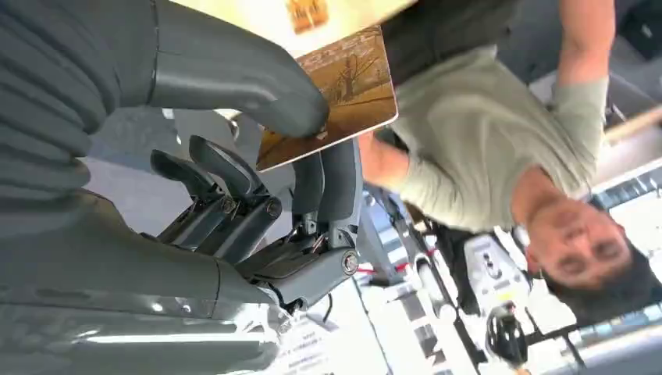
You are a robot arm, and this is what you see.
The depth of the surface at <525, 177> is 75 cm.
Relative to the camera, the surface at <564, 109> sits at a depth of 77 cm.
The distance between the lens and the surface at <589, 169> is 75 cm.
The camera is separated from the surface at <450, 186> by 79 cm.
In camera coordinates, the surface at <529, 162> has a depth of 76 cm.
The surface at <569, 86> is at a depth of 75 cm.
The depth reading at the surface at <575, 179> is 74 cm.
